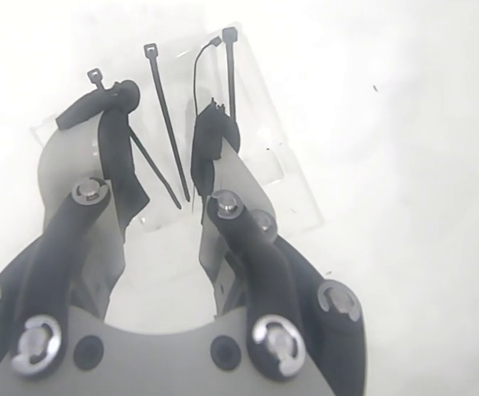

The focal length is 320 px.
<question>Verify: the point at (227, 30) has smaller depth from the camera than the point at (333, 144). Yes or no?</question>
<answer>yes</answer>
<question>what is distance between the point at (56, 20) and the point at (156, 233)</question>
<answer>It's about 5.1 in.</answer>
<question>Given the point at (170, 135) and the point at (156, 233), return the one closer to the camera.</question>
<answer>The point at (170, 135) is nearer.</answer>
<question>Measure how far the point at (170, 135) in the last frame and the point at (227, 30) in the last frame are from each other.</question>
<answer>Best guess: 2.4 in.</answer>
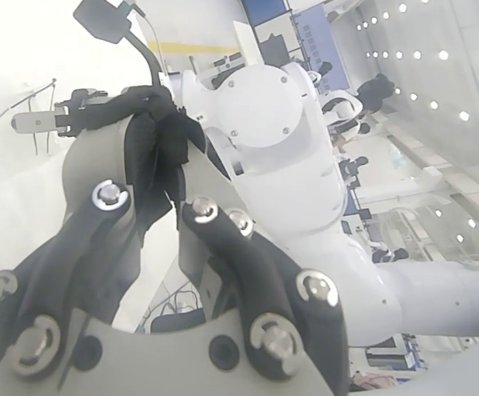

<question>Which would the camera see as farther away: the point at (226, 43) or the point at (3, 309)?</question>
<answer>The point at (226, 43) sits farther back.</answer>
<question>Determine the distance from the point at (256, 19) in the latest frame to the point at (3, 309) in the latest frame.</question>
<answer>About 235.2 in apart.</answer>
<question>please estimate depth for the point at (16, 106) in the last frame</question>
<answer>Depth: 14.2 in.</answer>
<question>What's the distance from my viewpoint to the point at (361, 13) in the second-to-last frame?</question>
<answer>It's about 5.9 in away.</answer>
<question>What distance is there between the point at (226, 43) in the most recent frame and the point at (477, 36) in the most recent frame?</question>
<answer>162.1 in</answer>
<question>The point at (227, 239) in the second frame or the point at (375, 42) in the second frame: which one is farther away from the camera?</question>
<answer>The point at (375, 42) in the second frame lies farther out.</answer>
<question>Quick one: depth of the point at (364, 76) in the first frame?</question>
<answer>I'd estimate 6.5 in.</answer>
